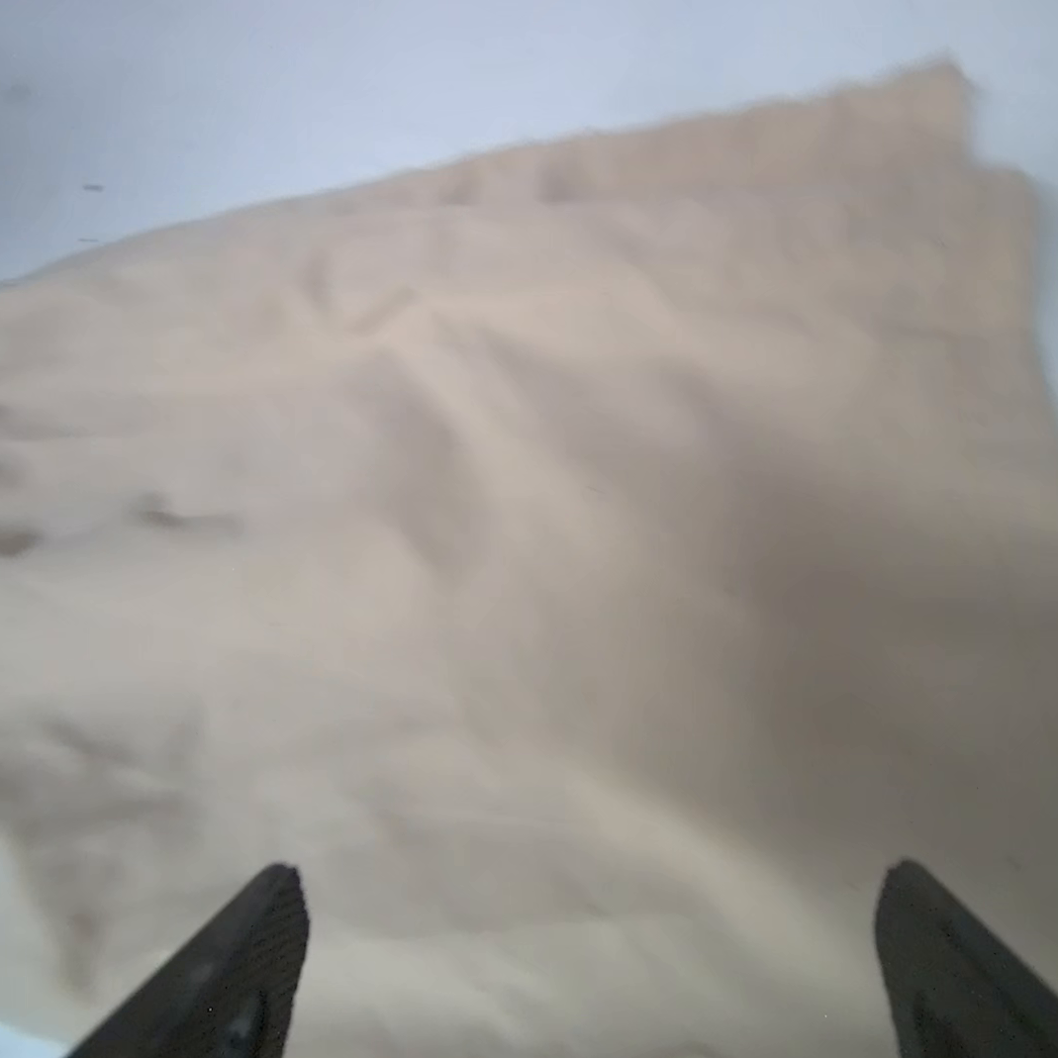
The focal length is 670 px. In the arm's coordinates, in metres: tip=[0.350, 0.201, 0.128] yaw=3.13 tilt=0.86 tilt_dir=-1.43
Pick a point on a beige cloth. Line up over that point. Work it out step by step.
Beige cloth: pixel (474, 535)
Spot straight below the gripper: (652, 842)
Offset right in the picture ≈ -0.059 m
Offset up in the picture ≈ 0.093 m
Picture right, in the arm's axes = (cos(yaw), sin(yaw)) = (cos(3.13), sin(3.13)) = (-1.000, 0.012)
Picture up, in the arm's axes = (-sin(yaw), cos(yaw)) = (-0.012, -1.000)
Move = offset right · picture right + offset up · picture up = -0.059 · (-1.000, 0.012) + 0.093 · (-0.012, -1.000) = (0.058, -0.094) m
Target = tip + move = (0.350, 0.201) + (0.058, -0.094) = (0.408, 0.107) m
Distance to move = √(0.058² + (-0.094)²) = 0.110 m
Lined up before moving (within 0.02 m)? 0.110 ≥ 0.02, so no
